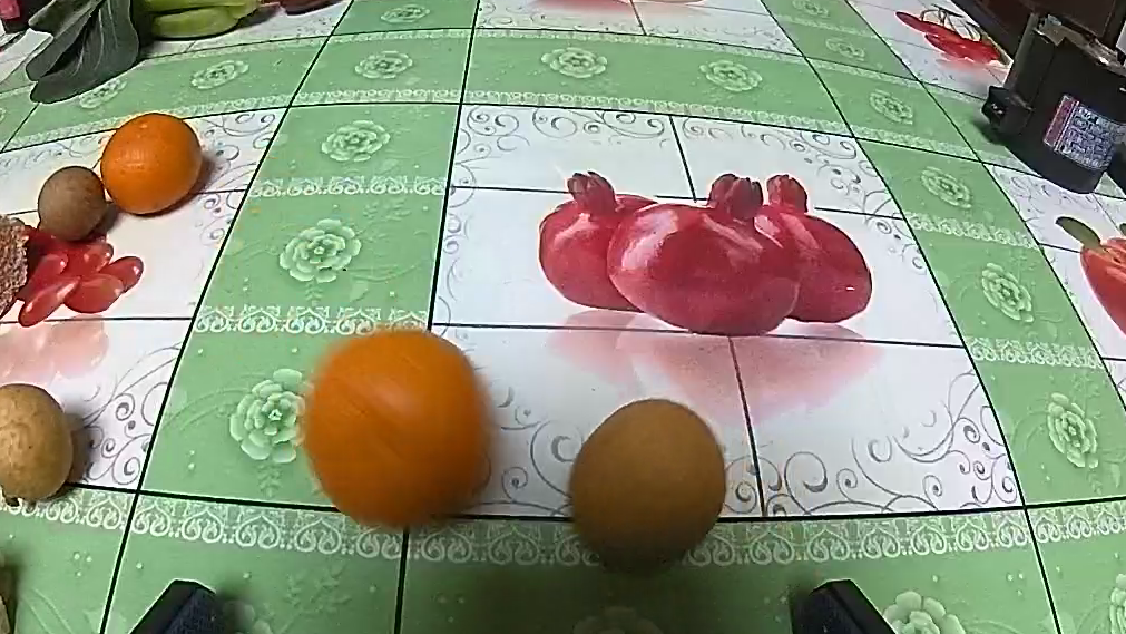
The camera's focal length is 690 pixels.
Prompt: How wide is the orange @ 395,431, for grasping purposes?
Response: 3.1 centimetres.

Prompt: Tell me the distance from the viewpoint to the orange @ 395,431.
Response: 10.4 centimetres.

